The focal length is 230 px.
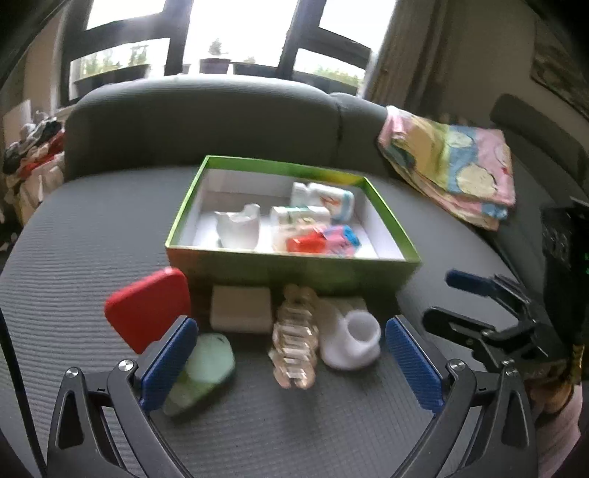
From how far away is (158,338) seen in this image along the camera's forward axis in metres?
0.166

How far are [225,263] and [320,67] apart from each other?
4.376ft

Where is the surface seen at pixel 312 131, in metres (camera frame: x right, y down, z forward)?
(0.055, -0.322, 0.545)

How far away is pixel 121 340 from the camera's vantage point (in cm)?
16.4

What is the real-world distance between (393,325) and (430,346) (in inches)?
1.02

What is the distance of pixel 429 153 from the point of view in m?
0.657

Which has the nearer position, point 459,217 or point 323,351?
point 323,351

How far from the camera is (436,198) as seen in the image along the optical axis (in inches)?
24.75

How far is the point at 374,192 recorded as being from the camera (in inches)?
13.69

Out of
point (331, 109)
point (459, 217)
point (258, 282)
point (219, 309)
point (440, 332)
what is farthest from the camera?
point (459, 217)

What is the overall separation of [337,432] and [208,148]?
1.870 ft

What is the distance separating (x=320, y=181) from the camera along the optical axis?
0.375 meters

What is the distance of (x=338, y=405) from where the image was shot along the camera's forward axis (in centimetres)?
17.0

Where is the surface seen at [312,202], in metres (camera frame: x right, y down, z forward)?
(0.031, -0.075, 0.339)

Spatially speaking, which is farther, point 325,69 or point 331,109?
point 325,69

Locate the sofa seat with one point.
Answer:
(74, 258)

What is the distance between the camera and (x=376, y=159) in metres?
0.616

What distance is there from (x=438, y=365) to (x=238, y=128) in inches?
22.21
